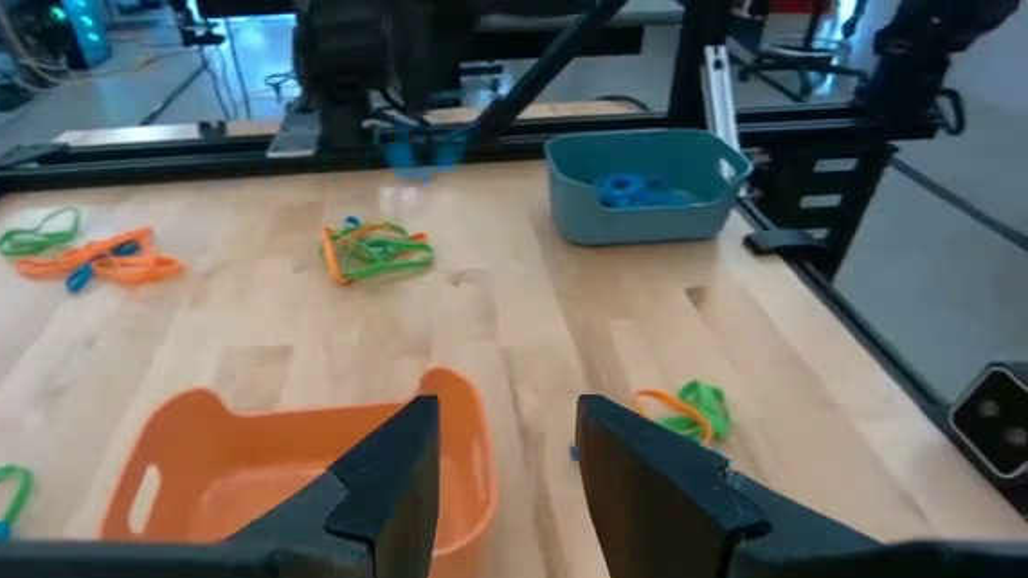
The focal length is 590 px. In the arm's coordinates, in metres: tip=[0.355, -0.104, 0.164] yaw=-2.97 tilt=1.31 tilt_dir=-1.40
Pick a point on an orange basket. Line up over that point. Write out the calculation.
Orange basket: pixel (233, 461)
Going straight down, the gripper lands: below the picture
Gap right in the picture: about -0.129 m
Gap up in the picture: about 0.128 m
Picture right, in the arm's axes = (cos(yaw), sin(yaw)) = (cos(-2.97), sin(-2.97)) = (-0.985, -0.171)
Picture up, in the arm's axes = (-sin(yaw), cos(yaw)) = (0.171, -0.985)
Move = gap right * picture right + gap up * picture up = -0.129 * (-0.985, -0.171) + 0.128 * (0.171, -0.985) = (0.149, -0.104) m
Goal = tip + move = (0.355, -0.104) + (0.149, -0.104) = (0.504, -0.208) m
Length of the move = sqrt(0.149^2 + (-0.104)^2) = 0.182 m
Lined up already (within 0.02 m)? 0.182 >= 0.02, so no
